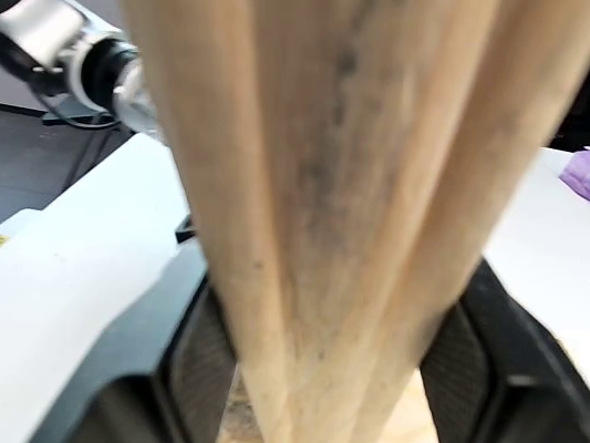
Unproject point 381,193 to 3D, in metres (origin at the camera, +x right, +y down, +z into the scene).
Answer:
(0.014, -0.005, 0.054)

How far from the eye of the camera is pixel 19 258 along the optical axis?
0.917ft

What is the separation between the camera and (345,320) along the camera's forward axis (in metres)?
0.063

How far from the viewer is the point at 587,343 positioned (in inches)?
9.81

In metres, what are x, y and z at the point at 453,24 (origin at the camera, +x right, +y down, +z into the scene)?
(0.021, -0.026, 0.043)

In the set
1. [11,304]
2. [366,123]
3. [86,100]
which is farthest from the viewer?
[86,100]

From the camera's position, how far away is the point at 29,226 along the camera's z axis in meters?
0.309

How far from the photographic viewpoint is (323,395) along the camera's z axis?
0.262 feet

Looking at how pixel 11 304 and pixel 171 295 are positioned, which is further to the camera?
pixel 11 304

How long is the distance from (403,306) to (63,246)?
0.313 m

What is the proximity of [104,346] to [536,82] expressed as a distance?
0.260 feet

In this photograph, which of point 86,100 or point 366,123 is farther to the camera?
point 86,100

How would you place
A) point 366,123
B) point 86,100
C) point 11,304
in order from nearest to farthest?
point 366,123 → point 11,304 → point 86,100

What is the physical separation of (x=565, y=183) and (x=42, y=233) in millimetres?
646

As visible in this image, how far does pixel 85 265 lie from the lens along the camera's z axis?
0.280 meters

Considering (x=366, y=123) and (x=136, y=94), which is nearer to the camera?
(x=366, y=123)

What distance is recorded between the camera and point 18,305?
245 mm

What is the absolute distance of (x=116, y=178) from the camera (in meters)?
0.379

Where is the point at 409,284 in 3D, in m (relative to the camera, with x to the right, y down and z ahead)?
(0.021, 0.012, 0.061)

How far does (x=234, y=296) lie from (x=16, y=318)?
250 mm

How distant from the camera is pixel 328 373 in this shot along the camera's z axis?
0.074 meters

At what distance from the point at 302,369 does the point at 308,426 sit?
0.029m

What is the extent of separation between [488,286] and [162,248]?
284mm
